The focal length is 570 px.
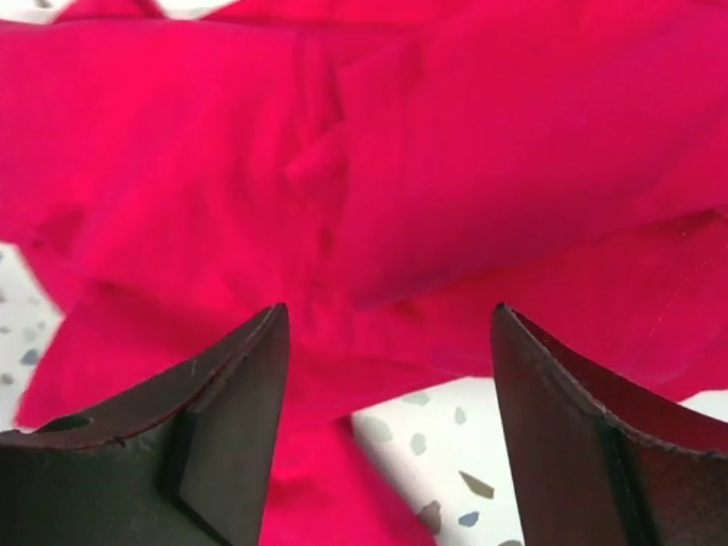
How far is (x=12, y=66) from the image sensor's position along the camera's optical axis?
238 millimetres

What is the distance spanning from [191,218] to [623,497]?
18.5 cm

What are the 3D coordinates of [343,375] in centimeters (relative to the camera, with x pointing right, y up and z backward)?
(-0.8, -4.2, -23.8)

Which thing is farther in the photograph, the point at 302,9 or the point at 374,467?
the point at 374,467

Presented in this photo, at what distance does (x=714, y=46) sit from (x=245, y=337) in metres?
0.143

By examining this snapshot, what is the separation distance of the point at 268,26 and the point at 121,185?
0.268ft

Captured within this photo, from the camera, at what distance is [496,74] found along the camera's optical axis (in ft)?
0.569

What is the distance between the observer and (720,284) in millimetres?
173

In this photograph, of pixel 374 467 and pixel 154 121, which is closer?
pixel 154 121

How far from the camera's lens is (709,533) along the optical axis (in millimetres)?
52

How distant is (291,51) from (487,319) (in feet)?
0.384

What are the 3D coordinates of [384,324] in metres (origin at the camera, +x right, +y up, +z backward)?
(0.008, -0.020, -0.216)

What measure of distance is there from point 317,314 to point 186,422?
0.144 m

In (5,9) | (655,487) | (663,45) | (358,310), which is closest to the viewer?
(655,487)

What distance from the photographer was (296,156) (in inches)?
8.12

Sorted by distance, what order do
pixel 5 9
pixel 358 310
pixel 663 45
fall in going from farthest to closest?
1. pixel 5 9
2. pixel 358 310
3. pixel 663 45

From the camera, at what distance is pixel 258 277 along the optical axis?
0.225 meters

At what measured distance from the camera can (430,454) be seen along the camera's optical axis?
25.9 cm

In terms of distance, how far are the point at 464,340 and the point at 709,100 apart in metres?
0.110

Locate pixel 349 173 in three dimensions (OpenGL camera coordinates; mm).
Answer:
(-5, 35, -199)

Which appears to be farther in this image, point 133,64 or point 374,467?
point 374,467

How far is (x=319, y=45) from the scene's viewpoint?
195 mm

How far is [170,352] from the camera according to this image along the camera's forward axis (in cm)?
22.3
